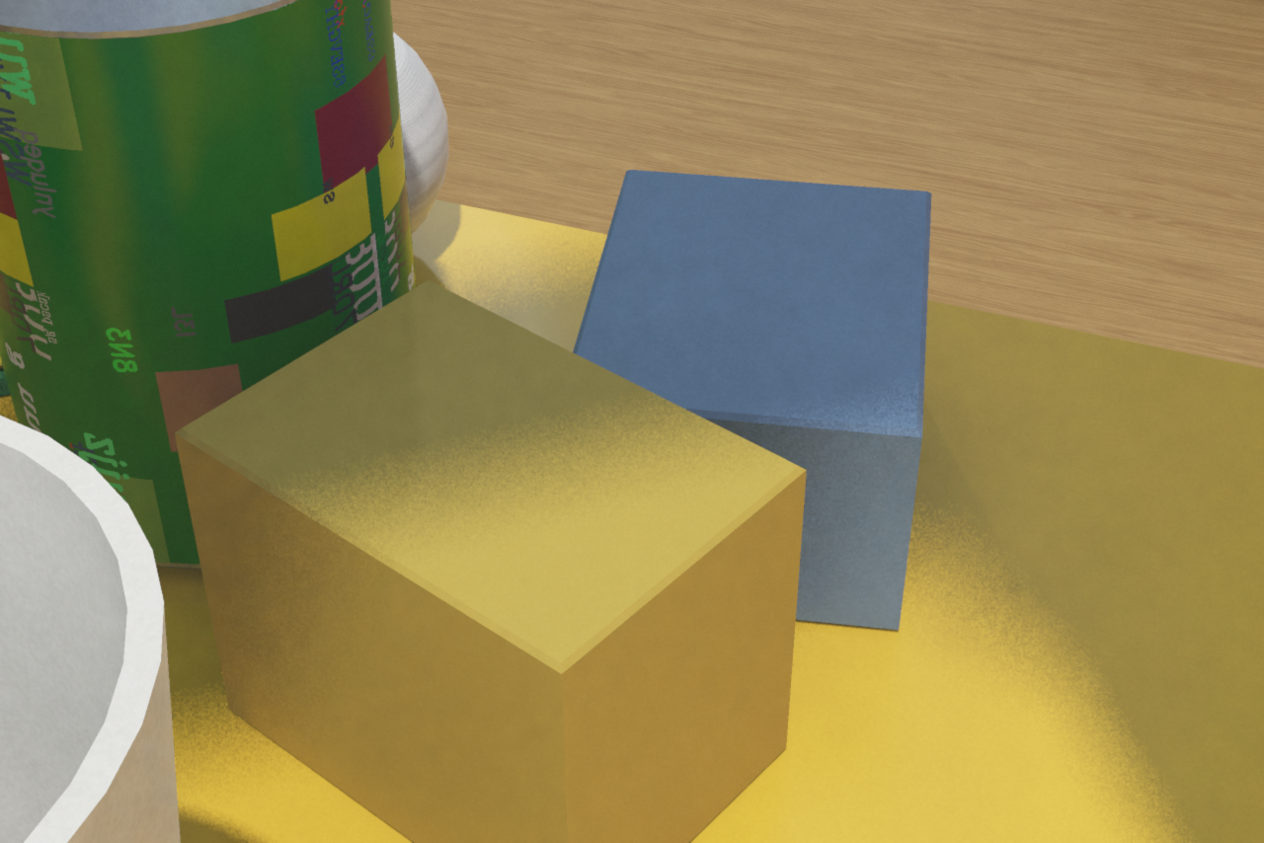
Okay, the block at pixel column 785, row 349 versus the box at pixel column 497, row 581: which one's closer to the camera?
box
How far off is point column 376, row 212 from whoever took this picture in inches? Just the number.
12.0
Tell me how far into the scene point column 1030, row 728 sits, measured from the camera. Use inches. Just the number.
11.7
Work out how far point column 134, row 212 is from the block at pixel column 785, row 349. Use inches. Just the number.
4.2
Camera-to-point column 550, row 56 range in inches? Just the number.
86.4
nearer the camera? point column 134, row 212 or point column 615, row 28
point column 134, row 212
